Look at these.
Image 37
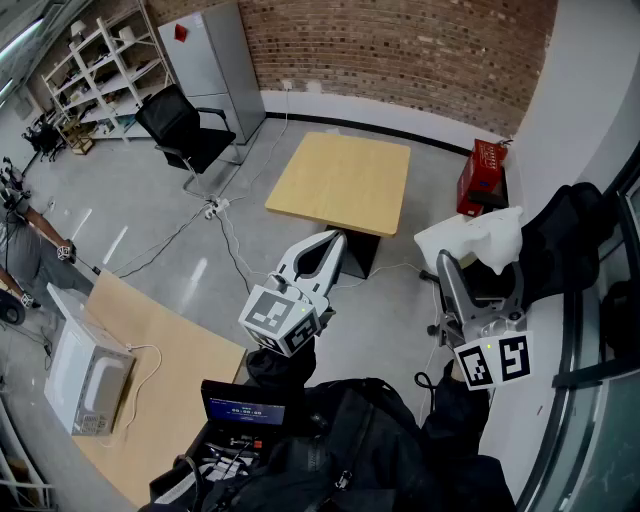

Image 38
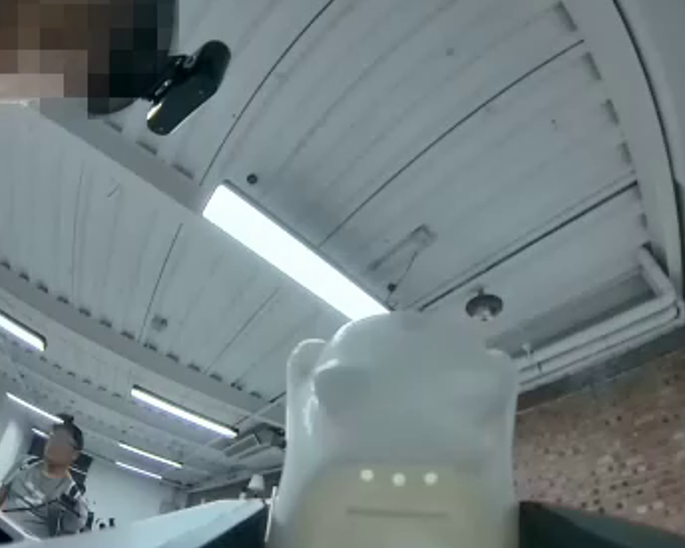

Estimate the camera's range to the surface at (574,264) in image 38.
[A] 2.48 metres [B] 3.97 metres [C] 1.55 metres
C
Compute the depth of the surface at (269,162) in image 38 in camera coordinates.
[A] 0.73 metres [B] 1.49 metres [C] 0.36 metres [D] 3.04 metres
B
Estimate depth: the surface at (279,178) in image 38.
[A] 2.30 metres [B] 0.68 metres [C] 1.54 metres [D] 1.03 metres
C
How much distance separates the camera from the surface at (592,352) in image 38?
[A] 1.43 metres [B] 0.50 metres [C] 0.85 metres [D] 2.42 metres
A
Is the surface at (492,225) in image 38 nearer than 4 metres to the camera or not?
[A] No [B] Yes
B
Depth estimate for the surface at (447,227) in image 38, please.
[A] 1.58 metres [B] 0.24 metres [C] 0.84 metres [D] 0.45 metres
A
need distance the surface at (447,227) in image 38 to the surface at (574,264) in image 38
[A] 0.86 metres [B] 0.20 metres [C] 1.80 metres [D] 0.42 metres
A
